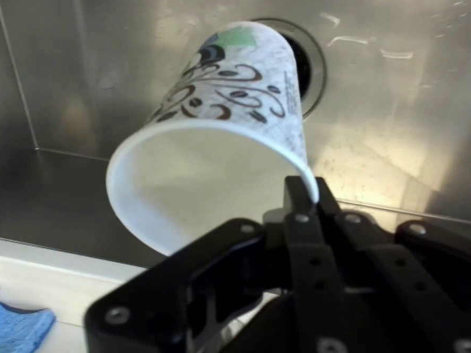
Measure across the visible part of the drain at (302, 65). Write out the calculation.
Real size ≈ 8.8 cm
Endpoints: (279, 19), (319, 98)
Size in the image = √((319 - 279)² + (98 - 19)²) = 89 px
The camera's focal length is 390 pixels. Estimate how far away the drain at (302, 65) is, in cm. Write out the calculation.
Distance from the camera = focal length × real size / size in the image = 390 × 8.8 / 89 = 38.6 cm
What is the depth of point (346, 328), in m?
0.073
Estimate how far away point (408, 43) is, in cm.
34.9
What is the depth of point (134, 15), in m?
0.382
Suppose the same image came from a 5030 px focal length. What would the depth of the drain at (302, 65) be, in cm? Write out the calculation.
Distance from the camera = focal length × real size / size in the image = 5030 × 8.8 / 89 = 497.3 cm
